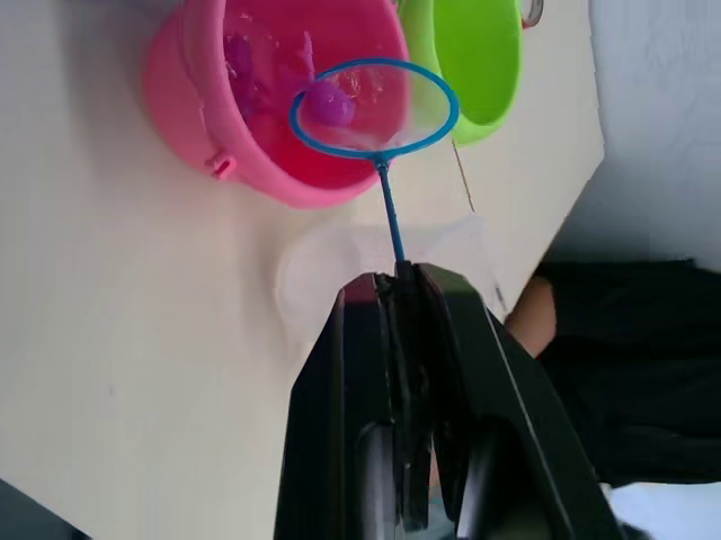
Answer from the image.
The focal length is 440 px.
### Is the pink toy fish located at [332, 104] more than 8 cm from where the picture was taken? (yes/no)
yes

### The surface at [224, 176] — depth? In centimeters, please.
~20.3 cm

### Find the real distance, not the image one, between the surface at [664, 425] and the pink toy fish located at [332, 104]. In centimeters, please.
~92.0 cm

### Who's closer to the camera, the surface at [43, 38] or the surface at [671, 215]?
the surface at [43, 38]

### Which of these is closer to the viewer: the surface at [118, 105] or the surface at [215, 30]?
the surface at [215, 30]

